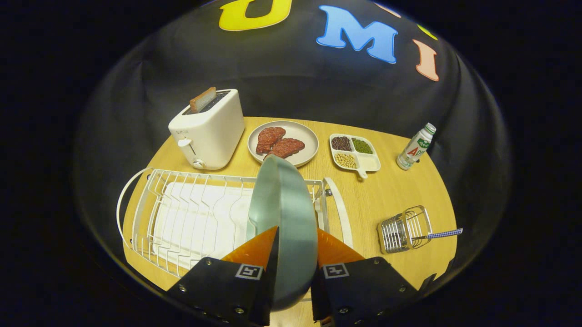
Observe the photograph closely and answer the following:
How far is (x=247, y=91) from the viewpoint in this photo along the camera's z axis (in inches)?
20.64

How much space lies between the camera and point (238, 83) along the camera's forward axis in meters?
0.49

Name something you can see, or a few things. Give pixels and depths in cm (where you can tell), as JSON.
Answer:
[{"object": "spoon", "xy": [443, 234]}, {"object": "pale green plate", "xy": [284, 213]}, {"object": "white toaster", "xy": [211, 131], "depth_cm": 26.6}, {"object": "small bottle", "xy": [416, 147], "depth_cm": 33.3}, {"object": "small wire basket", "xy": [404, 231]}, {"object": "white wire dish rack", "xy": [182, 213]}]

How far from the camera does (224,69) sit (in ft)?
1.39

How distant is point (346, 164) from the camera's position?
0.39 metres

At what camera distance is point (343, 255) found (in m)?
0.08

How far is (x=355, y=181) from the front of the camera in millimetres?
367

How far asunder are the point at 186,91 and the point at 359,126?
0.87 metres

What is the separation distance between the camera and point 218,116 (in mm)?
277

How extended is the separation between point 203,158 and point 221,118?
0.12 m

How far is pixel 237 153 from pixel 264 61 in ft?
1.41

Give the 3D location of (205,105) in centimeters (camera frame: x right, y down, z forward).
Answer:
(-23.2, -19.2, 30.1)

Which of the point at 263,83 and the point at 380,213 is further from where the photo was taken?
the point at 263,83

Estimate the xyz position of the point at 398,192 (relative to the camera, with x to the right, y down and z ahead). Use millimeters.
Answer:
(289, 75, 341)

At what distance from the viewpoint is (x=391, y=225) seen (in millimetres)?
239

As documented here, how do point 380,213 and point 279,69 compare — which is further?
point 279,69

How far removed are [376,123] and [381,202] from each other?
51.4cm

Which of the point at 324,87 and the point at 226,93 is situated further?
the point at 324,87
